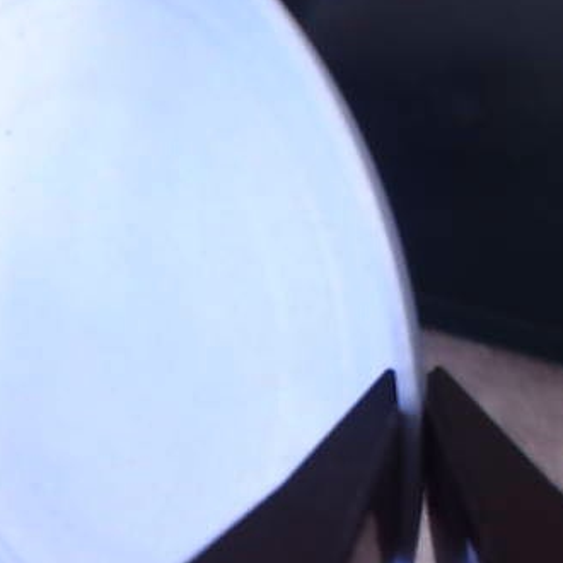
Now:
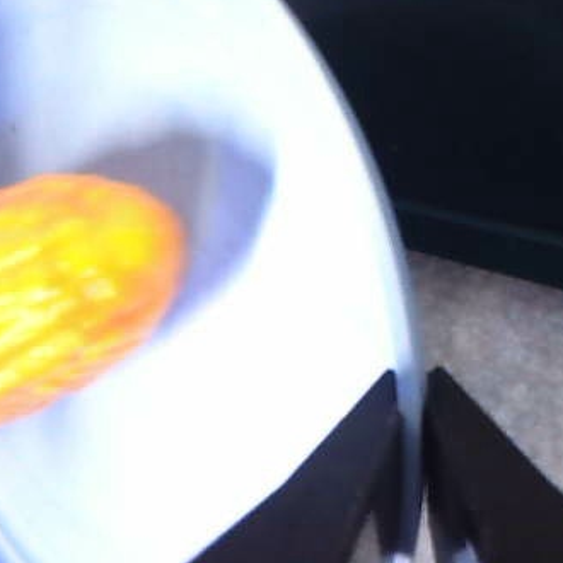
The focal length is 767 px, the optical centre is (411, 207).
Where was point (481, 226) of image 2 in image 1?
[510, 321]
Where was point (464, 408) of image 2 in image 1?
on the gripper
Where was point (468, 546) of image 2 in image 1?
on the gripper
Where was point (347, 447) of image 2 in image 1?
on the gripper
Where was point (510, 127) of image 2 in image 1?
[535, 253]
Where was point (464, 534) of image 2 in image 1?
on the gripper
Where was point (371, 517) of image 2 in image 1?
on the gripper
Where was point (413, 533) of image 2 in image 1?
on the gripper
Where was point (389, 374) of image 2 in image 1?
on the gripper
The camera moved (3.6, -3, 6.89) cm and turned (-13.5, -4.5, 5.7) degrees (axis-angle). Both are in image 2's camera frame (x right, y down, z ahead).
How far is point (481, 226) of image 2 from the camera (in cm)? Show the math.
Same point in image 1: (510, 321)
Lens distortion: small
With the camera's turn undone = (510, 321) rotated by (13.5, 4.5, -5.7) degrees = (573, 126)
Shift in y = 126 - 226 = -100 px
Pixels from centre = 126 - 207 = -81 px
Depth = (focal length * move down - pixels from centre * move ahead) / shift = (767 * (-3) - (-81) * 6.89) / (-100) = (-2301 - (-558.09)) / (-100) = -1742.91 / (-100) = 17.4 cm
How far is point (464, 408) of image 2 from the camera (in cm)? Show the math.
Same point in image 1: it moves with the camera, so can't triangulate
Estimated depth ~ 10.4 cm
